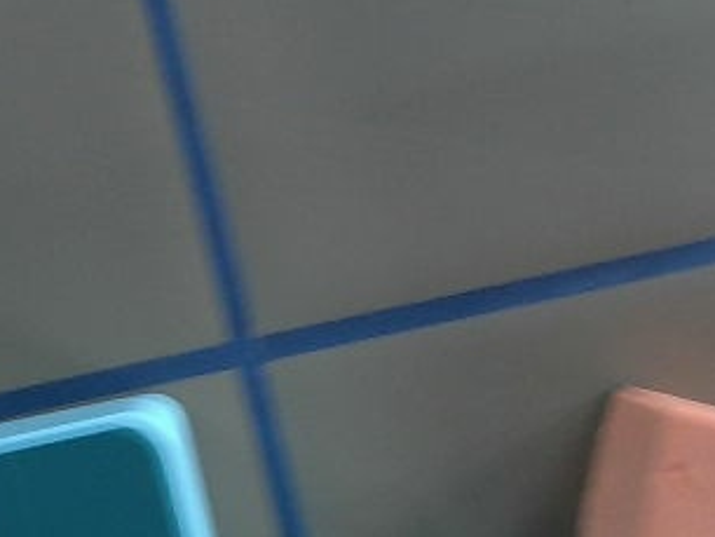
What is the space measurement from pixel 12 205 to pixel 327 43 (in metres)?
0.130

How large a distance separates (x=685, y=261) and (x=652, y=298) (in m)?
0.018

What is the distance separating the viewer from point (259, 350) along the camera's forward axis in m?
0.403

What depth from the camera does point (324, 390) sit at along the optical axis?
1.328 feet

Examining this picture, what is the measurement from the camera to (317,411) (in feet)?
1.328

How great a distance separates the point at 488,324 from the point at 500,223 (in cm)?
3.7

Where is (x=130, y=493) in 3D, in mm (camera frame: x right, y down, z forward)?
(-85, 84, 400)

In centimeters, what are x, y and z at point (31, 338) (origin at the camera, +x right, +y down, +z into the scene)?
(-12.1, 2.6, 39.7)

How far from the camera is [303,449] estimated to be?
405mm

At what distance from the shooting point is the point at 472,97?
0.404 metres

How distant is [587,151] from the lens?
1.337 feet

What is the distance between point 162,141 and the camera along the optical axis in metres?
0.398

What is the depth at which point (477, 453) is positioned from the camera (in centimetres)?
40.9

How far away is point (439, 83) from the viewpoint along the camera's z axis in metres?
0.403

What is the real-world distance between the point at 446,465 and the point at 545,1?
174 millimetres

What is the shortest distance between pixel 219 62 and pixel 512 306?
140mm

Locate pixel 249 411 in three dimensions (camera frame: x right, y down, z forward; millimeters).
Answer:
(-40, 53, 403)

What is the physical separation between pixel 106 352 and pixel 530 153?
0.173 m
